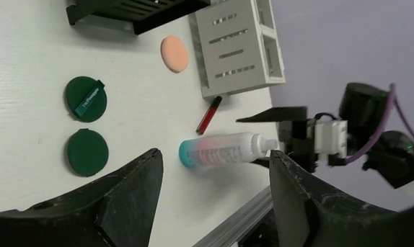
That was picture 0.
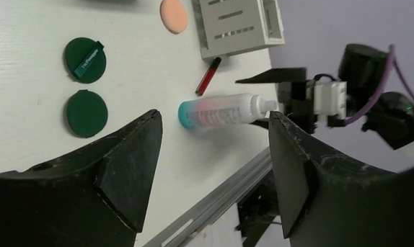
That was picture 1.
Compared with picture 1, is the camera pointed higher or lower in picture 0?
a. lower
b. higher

b.

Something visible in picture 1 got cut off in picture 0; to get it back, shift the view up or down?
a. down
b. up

a.

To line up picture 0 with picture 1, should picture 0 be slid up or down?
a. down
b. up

b.

